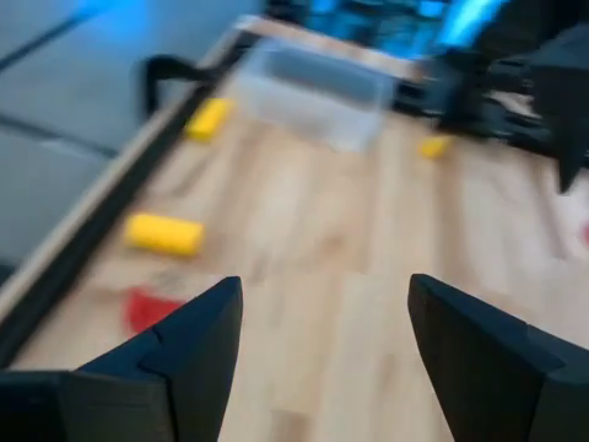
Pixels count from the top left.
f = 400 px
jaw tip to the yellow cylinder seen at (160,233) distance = 27.9 centimetres
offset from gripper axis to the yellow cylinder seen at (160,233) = 12.7 centimetres to the left, 7.4 centimetres down
